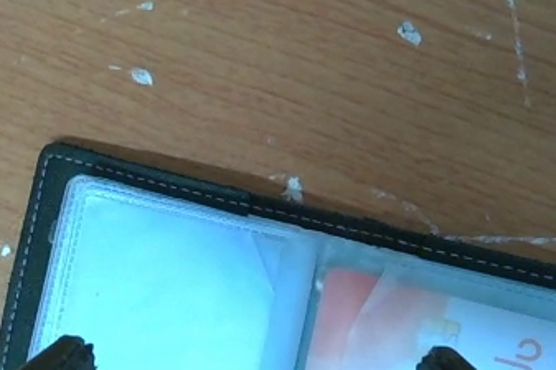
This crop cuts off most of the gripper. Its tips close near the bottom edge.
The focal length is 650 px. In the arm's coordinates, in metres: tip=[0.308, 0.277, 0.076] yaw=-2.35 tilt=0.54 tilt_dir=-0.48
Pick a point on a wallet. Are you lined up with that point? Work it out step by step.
Wallet: at (258, 326)
Where the gripper would land: (304, 298)
Offset right in the image ≈ -0.011 m
Offset up in the image ≈ -0.006 m
Image right, in the arm's axes = (cos(yaw), sin(yaw)) = (cos(-2.35), sin(-2.35)) = (-0.703, -0.711)
Image up, in the arm's axes = (-sin(yaw), cos(yaw)) = (0.711, -0.703)
Move = offset right · image right + offset up · image up = -0.011 · (-0.703, -0.711) + (-0.006) · (0.711, -0.703) = (0.003, 0.012) m
Target = tip + move = (0.308, 0.277) + (0.003, 0.012) = (0.311, 0.289) m
Distance to move = √(0.003² + 0.012²) = 0.012 m
Lined up (within 0.02 m)? 0.012 < 0.02, so yes
